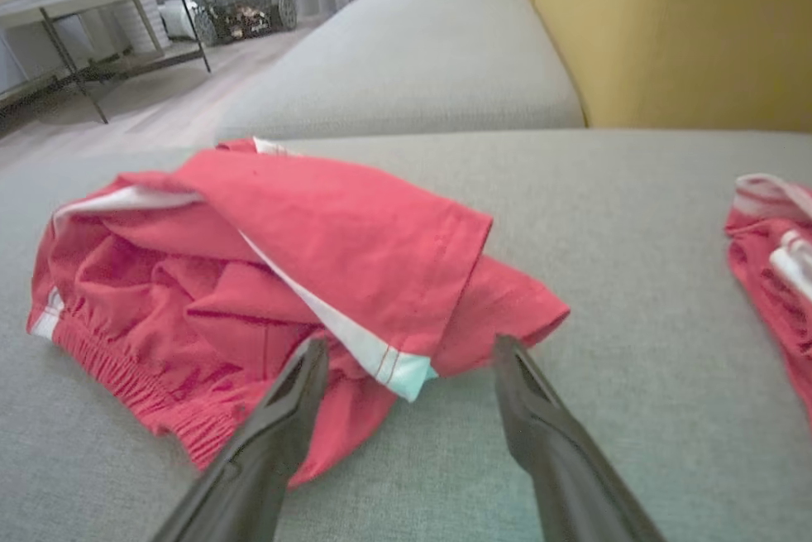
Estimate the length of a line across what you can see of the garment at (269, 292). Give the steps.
Physical span ≈ 16.8 cm
Edges: (109, 390), (431, 194)
Span in pixels = √((431 − 109)² + (390 − 194)²) = 377 px
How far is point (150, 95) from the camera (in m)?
2.03
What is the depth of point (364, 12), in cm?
100.0
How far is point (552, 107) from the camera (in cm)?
53.8
